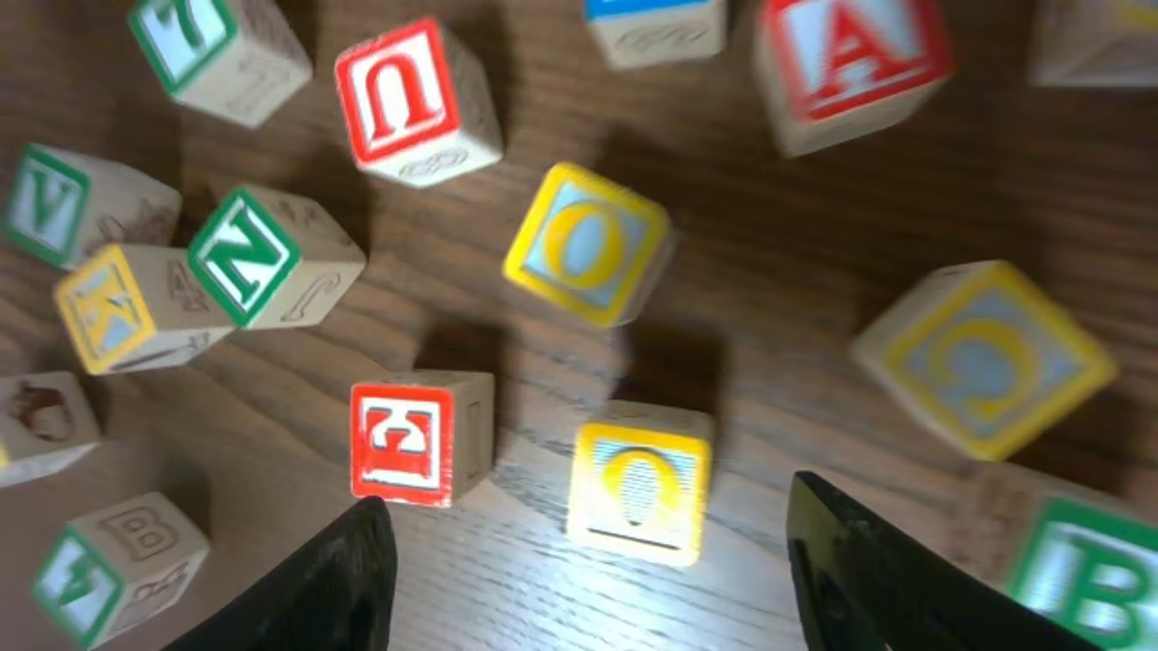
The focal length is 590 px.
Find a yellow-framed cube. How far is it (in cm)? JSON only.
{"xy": [979, 353], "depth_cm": 11.4}
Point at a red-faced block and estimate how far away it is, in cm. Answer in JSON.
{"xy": [420, 413], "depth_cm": 14.6}
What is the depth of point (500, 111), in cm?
17.0
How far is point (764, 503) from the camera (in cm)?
15.5
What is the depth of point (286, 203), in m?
0.17
